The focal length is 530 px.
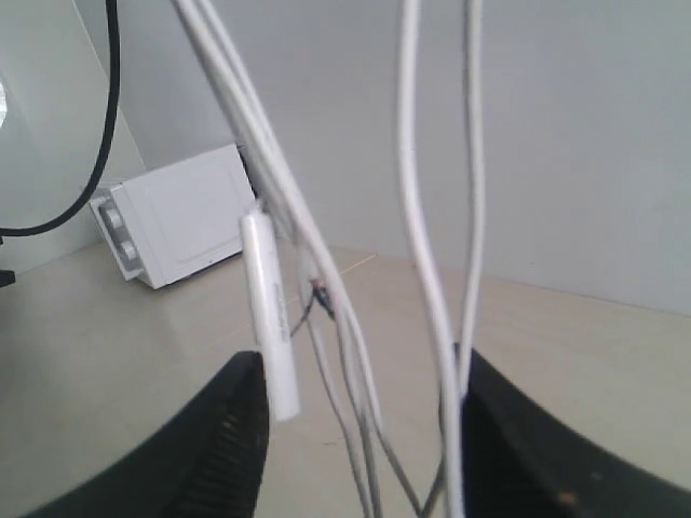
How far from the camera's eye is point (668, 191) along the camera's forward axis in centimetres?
52.2

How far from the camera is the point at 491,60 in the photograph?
2.042ft

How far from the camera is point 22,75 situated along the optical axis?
167.0 centimetres

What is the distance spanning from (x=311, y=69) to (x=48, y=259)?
1315 mm

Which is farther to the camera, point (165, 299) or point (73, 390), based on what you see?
point (165, 299)

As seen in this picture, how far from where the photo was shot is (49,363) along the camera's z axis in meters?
0.96

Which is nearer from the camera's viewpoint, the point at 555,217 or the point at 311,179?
the point at 555,217

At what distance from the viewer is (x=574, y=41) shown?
534 millimetres

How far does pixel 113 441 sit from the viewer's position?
0.10 metres

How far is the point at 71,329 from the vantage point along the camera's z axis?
1100mm

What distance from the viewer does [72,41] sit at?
5.701 ft

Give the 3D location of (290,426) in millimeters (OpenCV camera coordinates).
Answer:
(-58, 205, 581)

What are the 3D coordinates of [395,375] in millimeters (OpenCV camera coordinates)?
(60, 158, 617)

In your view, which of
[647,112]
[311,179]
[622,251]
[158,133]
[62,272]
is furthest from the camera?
[158,133]

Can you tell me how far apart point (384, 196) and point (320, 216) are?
0.25 m

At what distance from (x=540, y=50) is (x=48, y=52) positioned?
1.66 meters

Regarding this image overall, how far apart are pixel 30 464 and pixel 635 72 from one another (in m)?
0.56

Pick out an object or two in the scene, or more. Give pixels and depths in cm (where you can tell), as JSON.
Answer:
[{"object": "cable", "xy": [427, 270]}, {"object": "white box", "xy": [177, 222], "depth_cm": 120.0}]
